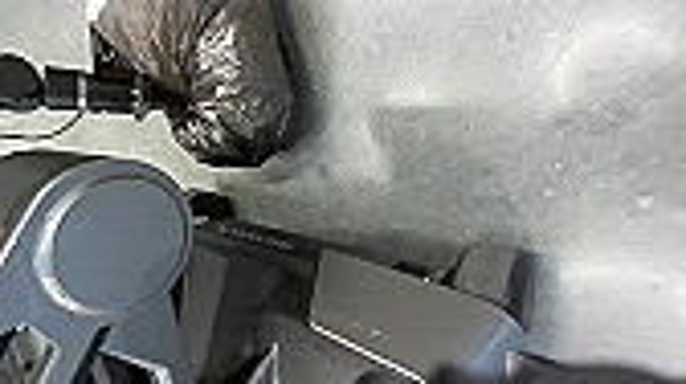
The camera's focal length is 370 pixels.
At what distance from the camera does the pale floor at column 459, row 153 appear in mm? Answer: Approx. 482 mm
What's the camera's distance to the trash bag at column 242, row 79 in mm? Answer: Approx. 502 mm
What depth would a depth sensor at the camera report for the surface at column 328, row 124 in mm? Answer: Approx. 587 mm
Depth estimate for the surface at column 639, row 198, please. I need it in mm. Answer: Approx. 385 mm
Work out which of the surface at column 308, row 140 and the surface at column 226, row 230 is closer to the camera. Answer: The surface at column 226, row 230
